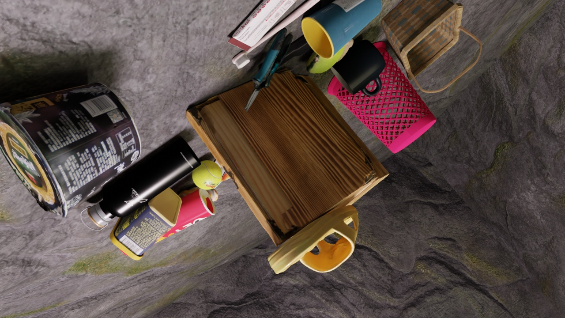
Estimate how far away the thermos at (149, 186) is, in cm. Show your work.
Edge pixels: (90, 218), (191, 148)
Actual span parallel to the image plane ≈ 22.4 cm
Apparent span = √((191 − 90)² + (218 − 148)²) = 123 px
Focal length ≈ 410 px
Distance = focal length × actual span ÷ apparent span = 410 × 22.4 ÷ 123 = 74.7 cm
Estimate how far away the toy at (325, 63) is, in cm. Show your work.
Edge pixels: (307, 61), (352, 46)
Actual span parallel to the image plane ≈ 9.1 cm
Apparent span = √((352 − 307)² + (61 − 46)²) = 47 px
Distance = focal length × actual span ÷ apparent span = 410 × 9.1 ÷ 47 = 79.4 cm
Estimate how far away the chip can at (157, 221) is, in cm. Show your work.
Edge pixels: (117, 248), (214, 190)
Actual span parallel to the image plane ≈ 25.7 cm
Apparent span = √((214 − 117)² + (248 − 190)²) = 113 px
Distance = focal length × actual span ÷ apparent span = 410 × 25.7 ÷ 113 = 93.2 cm
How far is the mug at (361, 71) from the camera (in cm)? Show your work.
Edge pixels: (345, 54), (380, 89)
Actual span parallel to the image plane ≈ 10.9 cm
Apparent span = √((380 − 345)² + (89 − 54)²) = 49 px
Distance = focal length × actual span ÷ apparent span = 410 × 10.9 ÷ 49 = 91.2 cm
